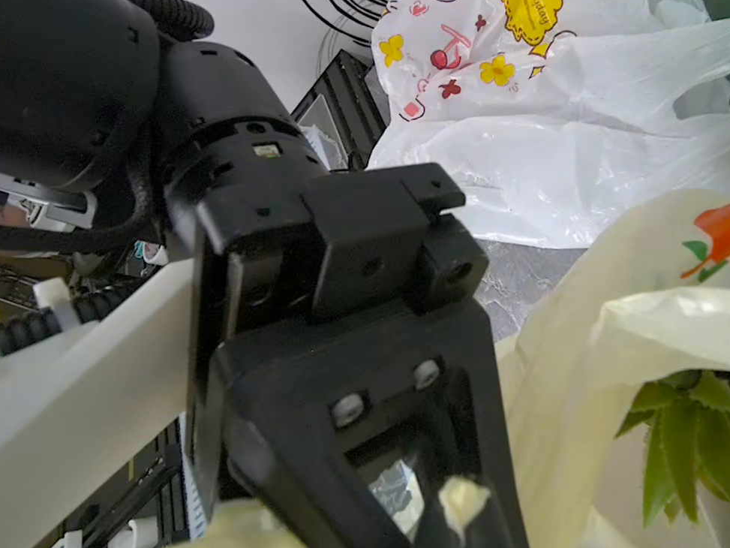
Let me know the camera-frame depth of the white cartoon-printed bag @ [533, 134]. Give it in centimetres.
About 40.3 cm.

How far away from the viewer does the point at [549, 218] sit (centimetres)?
About 40.7 cm.

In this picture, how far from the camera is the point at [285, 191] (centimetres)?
About 11.3 cm.

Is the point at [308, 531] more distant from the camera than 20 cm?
No.

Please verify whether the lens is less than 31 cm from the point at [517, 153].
No.

